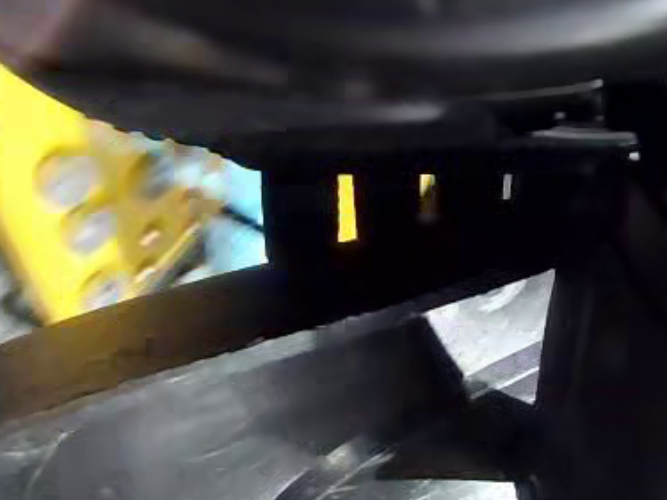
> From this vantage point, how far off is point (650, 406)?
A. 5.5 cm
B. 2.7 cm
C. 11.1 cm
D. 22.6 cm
A.
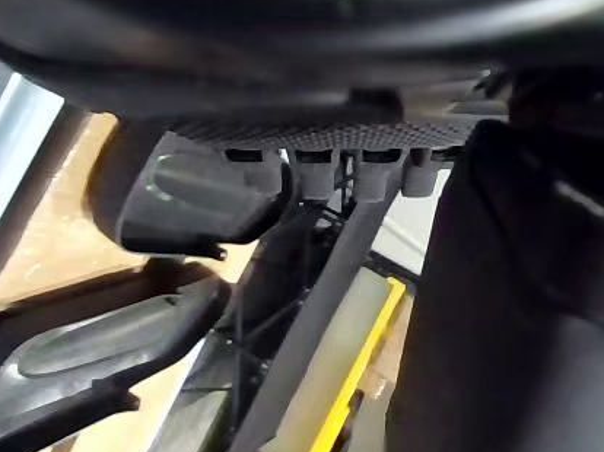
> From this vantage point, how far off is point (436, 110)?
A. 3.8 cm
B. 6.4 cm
B.
